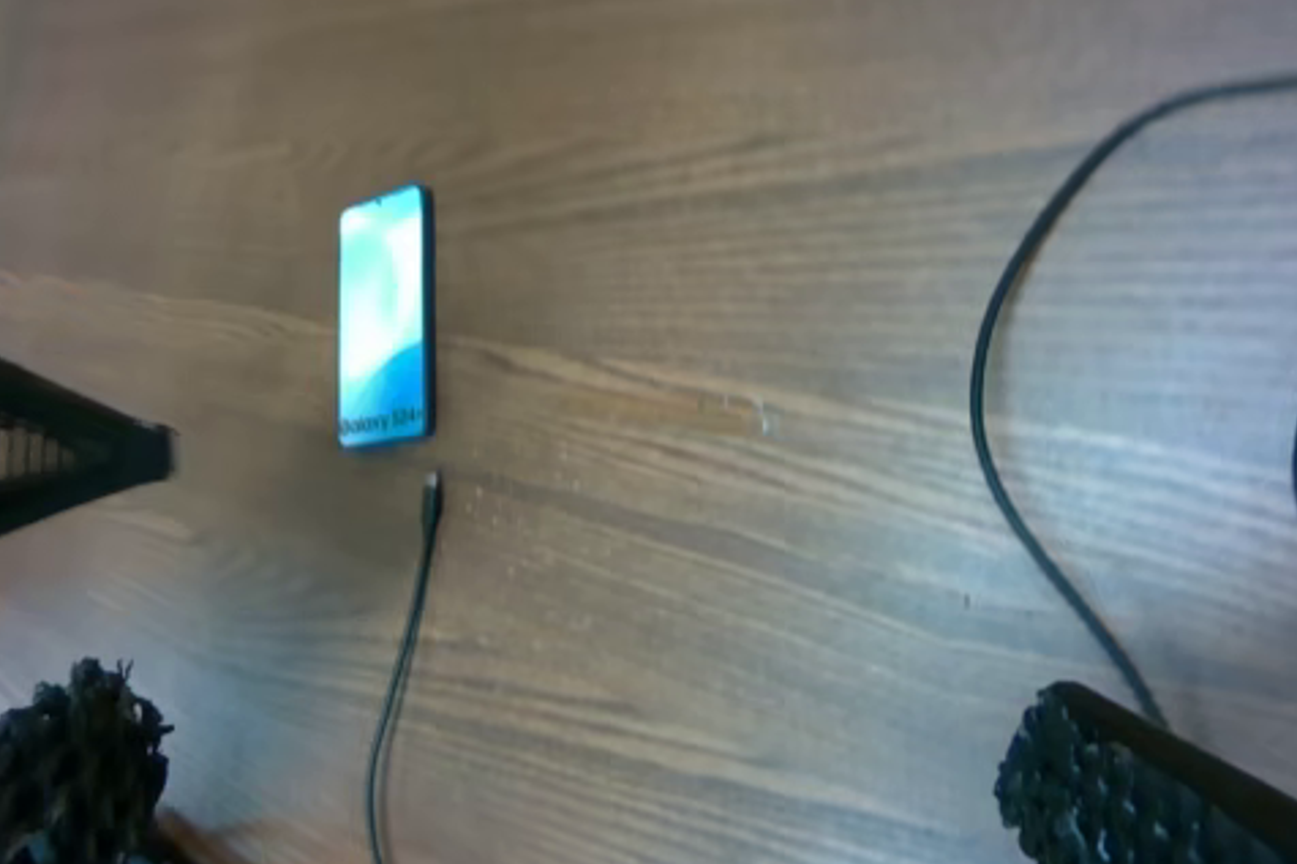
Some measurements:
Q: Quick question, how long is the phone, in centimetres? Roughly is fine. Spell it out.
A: Sixteen centimetres
